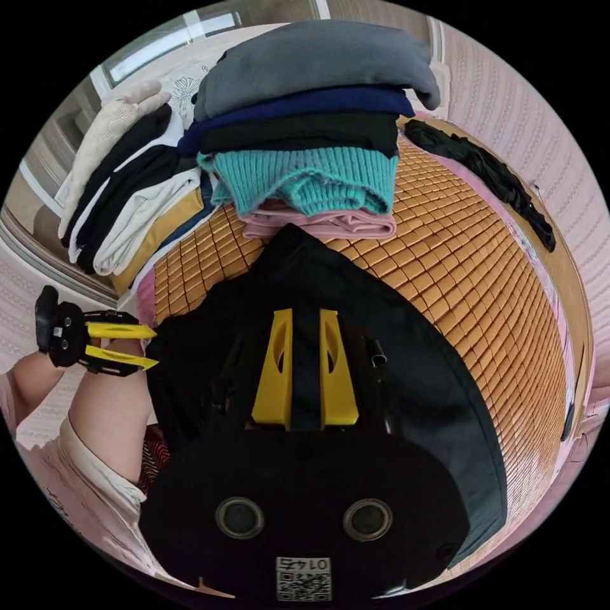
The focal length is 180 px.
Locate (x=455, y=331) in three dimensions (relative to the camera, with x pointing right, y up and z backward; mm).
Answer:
(202, -27, -185)

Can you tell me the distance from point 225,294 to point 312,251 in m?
0.122

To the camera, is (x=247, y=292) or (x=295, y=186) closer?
(x=295, y=186)

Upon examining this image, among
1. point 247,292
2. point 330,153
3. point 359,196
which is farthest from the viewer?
point 247,292

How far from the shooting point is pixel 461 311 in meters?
0.192

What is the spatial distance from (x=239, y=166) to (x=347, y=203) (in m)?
0.132

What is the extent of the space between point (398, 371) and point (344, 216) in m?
0.208

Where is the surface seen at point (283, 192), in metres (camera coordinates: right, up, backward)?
(-0.022, 0.133, -0.175)

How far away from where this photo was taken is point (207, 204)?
26.4 centimetres

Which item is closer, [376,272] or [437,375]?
[437,375]

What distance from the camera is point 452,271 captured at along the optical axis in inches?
8.30

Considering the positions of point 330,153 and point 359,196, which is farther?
point 359,196

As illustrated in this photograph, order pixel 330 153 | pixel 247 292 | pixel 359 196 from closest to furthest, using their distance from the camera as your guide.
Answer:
1. pixel 330 153
2. pixel 359 196
3. pixel 247 292

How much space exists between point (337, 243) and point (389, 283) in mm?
90

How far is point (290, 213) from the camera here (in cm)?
22.7

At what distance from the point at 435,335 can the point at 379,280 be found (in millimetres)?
98

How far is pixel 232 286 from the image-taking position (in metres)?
0.221

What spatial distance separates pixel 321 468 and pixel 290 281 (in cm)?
18.8

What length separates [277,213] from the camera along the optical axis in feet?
0.732

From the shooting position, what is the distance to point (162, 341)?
0.685ft

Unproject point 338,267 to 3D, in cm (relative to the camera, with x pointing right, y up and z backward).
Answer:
(4.3, 5.2, -21.0)

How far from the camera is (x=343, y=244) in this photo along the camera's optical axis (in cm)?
23.5

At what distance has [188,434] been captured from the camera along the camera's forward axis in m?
0.165
